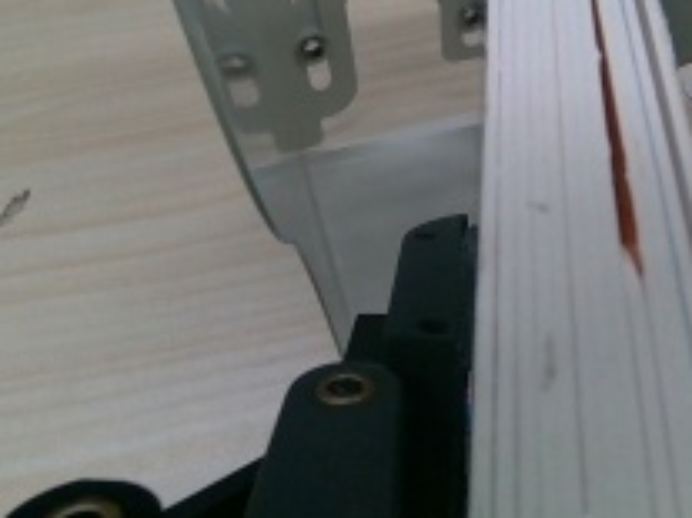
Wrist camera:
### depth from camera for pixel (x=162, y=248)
~224mm.

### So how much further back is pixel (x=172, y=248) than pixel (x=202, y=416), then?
~35mm.

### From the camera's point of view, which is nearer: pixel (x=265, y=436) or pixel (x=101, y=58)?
Pixel (x=265, y=436).

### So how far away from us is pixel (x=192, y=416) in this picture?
~188mm.

